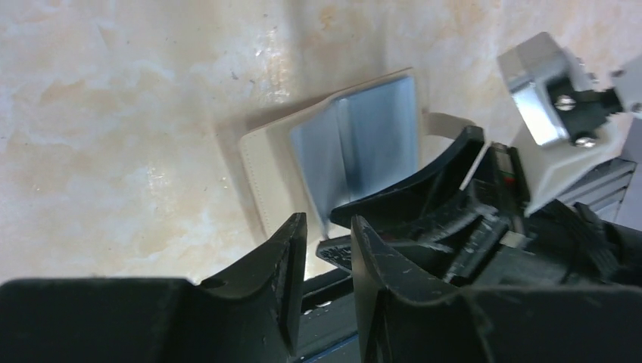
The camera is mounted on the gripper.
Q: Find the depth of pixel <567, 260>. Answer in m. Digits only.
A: 0.169
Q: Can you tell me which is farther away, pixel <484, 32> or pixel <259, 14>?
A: pixel <484, 32>
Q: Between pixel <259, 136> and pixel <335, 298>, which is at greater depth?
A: pixel <335, 298>
